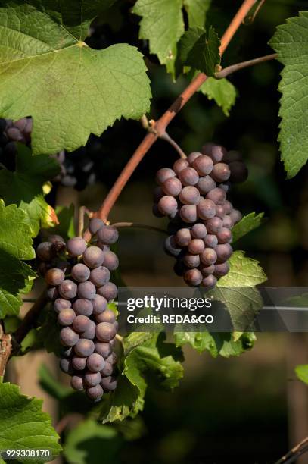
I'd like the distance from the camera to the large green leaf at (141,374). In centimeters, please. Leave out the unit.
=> 84.6
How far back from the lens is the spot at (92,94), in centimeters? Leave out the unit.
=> 74.8
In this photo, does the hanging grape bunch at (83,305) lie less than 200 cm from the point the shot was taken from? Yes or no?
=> Yes
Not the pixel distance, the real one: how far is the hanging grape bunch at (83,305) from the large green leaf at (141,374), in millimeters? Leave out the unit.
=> 116
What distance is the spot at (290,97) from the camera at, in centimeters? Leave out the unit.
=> 75.6
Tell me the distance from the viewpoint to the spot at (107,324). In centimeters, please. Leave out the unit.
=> 76.0
